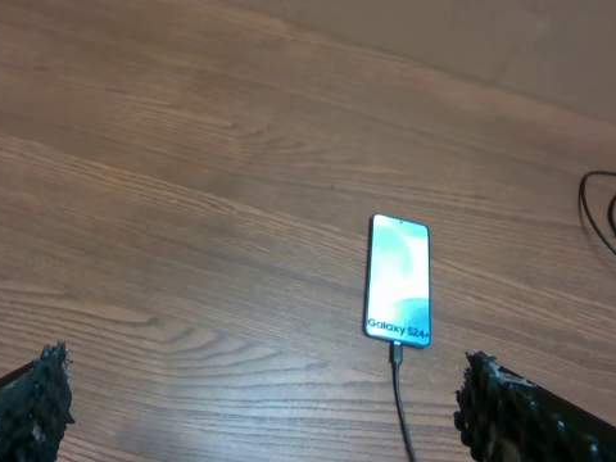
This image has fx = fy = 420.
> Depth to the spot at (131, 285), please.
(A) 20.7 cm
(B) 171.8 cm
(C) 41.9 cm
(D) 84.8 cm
(C) 41.9 cm
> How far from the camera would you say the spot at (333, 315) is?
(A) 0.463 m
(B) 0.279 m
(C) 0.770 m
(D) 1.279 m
(A) 0.463 m
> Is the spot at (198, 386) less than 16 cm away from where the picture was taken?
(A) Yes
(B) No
(B) No
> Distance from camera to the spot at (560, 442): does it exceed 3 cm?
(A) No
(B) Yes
(B) Yes
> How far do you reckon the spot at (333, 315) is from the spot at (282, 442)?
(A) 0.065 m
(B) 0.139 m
(B) 0.139 m
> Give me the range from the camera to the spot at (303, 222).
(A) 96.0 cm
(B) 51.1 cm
(B) 51.1 cm
